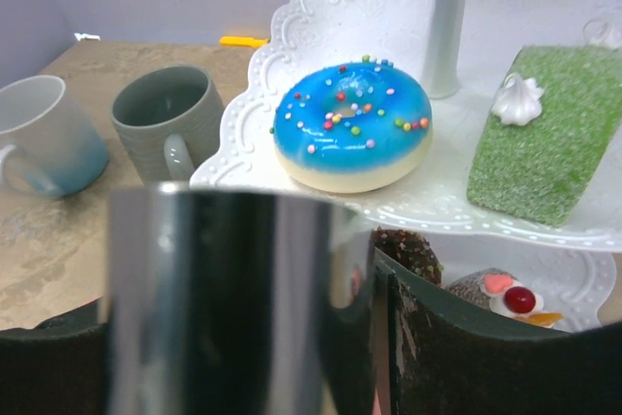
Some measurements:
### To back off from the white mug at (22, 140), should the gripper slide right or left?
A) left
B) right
B

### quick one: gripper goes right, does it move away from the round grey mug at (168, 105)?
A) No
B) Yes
B

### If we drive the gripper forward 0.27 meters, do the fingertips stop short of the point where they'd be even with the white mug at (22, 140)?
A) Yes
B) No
B

